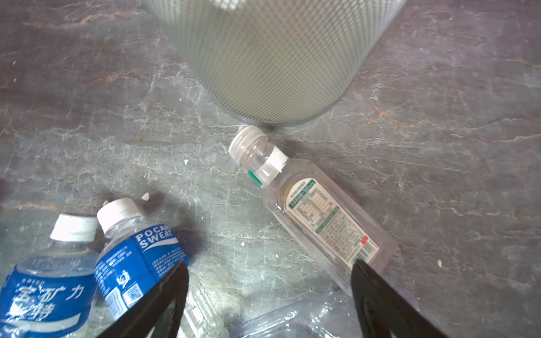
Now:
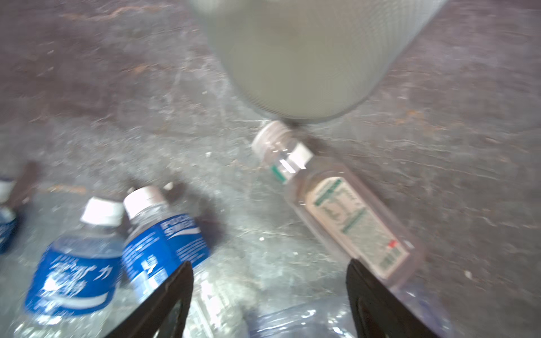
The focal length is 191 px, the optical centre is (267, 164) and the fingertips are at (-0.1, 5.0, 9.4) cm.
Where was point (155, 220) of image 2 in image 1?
[129, 233]
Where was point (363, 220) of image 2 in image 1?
[336, 219]
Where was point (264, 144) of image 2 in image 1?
[239, 149]
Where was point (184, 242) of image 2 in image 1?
[160, 253]
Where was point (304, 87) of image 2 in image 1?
[273, 92]
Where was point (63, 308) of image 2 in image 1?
[32, 333]
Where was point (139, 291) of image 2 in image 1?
[113, 308]
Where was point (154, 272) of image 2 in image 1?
[127, 288]
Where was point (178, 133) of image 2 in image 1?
[154, 142]
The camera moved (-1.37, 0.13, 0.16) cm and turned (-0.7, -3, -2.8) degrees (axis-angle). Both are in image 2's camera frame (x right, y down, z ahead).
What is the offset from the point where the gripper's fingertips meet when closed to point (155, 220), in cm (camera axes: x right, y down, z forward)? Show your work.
In image 1: (129, 233)
Lens distortion: small
Corrected for the turn = (129, 233) rotated by (0.7, 3, 2.8) degrees = (141, 222)
Disparity in x = 141 - 155 = -14 px
Pixels from centre = 141 - 267 = -126 px
Depth = (focal length * move right - pixels from centre * move ahead) / disparity = (191 * (-1.37) - (-126) * 0.16) / (-14) = (-261.67 - (-20.16)) / (-14) = -241.51 / (-14) = 17.3 cm
Right of the camera ~ -10.2 cm
Down from the camera ~ 4.9 cm
From the fingertips = (right, down, depth) - fingertips = (-10.2, 4.9, 17.3) - (-0.1, 5.0, 9.4) = (-10.1, -0.1, 7.9) cm
Would closing now pinch that exact spot? no
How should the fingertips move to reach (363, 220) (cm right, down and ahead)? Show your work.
In image 1: (336, 219)
Lens distortion: small
Corrected for the turn = (336, 219) rotated by (0.7, 3, 2.8) degrees = (344, 221)
Disparity in x = 344 - 363 = -19 px
Pixels from centre = 344 - 267 = 77 px
Depth = (focal length * move right - pixels from centre * move ahead) / disparity = (191 * (-1.37) - 77 * 0.16) / (-19) = (-261.67 - 12.32) / (-19) = -273.99 / (-19) = 14.4 cm
Right of the camera ~ 7.3 cm
Down from the camera ~ 4.0 cm
From the fingertips = (right, down, depth) - fingertips = (7.3, 4.0, 14.4) - (-0.1, 5.0, 9.4) = (7.4, -1.0, 5.0) cm
Would closing now pinch that exact spot? no
